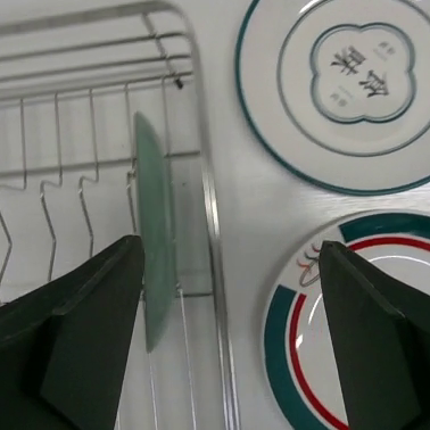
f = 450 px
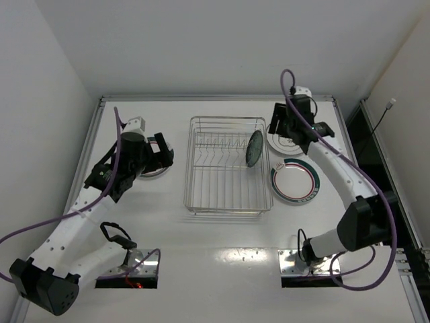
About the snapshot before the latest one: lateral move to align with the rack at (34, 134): 17 centimetres to the left.
